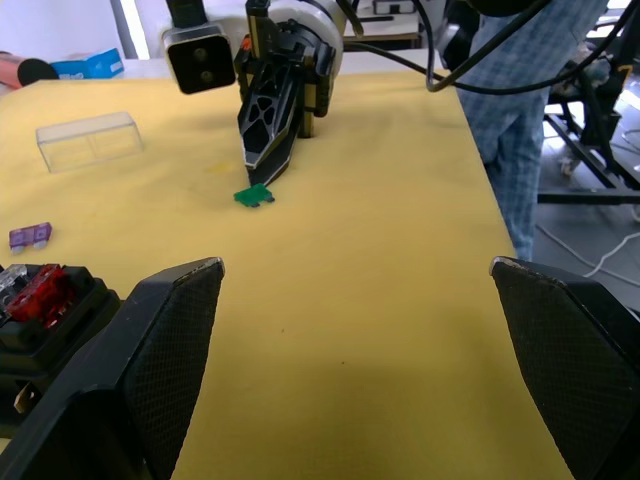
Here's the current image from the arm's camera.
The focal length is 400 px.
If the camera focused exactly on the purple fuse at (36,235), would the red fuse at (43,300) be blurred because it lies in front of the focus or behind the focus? In front of the focus.
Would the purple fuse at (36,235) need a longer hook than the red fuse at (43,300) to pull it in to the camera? Yes.
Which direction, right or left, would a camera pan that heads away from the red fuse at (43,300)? Right.
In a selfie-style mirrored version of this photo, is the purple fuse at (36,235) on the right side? Yes.
